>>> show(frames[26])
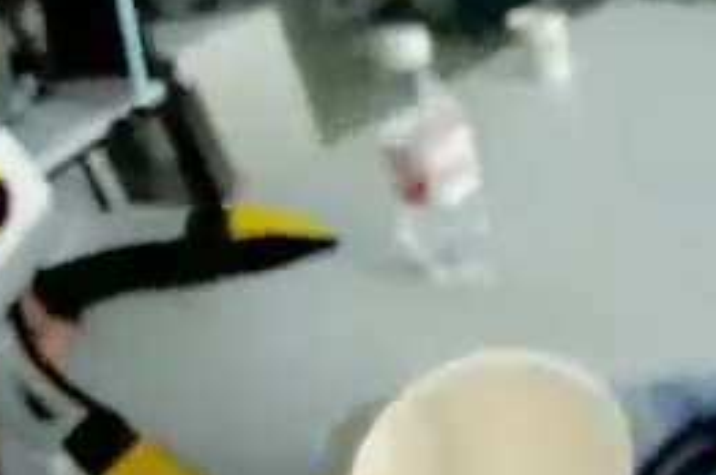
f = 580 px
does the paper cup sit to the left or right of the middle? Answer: right
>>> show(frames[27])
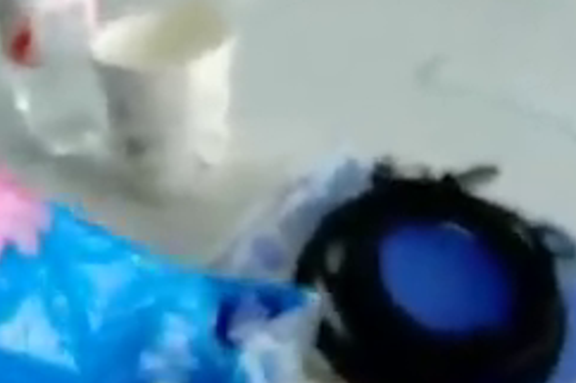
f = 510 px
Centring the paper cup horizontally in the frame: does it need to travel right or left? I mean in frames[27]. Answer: right
